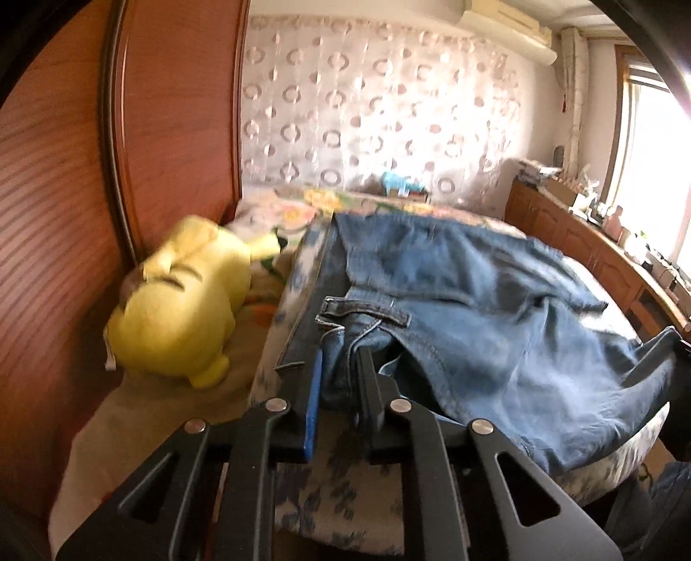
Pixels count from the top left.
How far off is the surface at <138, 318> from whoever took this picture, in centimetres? 30.3 cm
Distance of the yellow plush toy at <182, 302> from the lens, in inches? 13.5 in
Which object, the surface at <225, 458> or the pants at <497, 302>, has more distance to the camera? the pants at <497, 302>
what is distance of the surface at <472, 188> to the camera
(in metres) 1.857 m
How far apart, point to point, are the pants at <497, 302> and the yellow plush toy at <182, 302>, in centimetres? 42.8 cm
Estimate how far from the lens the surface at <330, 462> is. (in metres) 0.152 m
